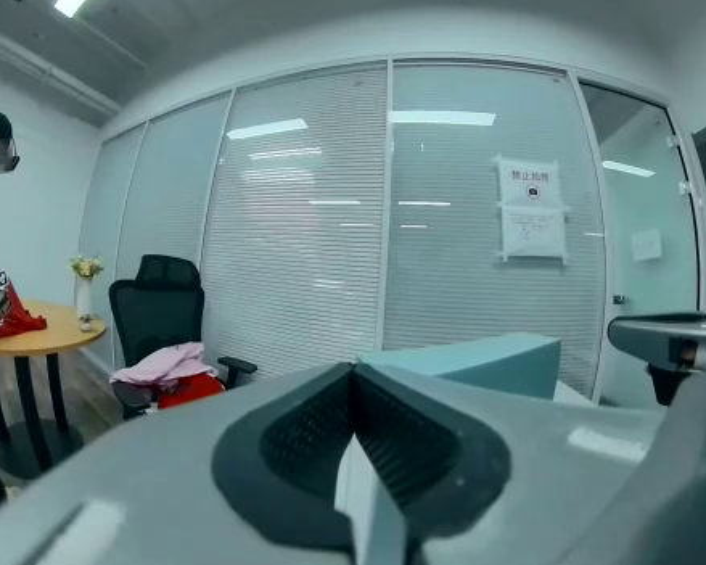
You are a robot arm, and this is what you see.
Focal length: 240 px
Operator: Estimate the distance between the camera and the point at (394, 316). Measure in millimeters.
Robot: 1081mm
Operator: What distance separates the point at (394, 316) from the point at (142, 222), in millimeters?
Robot: 1904mm
Operator: The point at (142, 222): less than 700mm from camera?
Robot: No
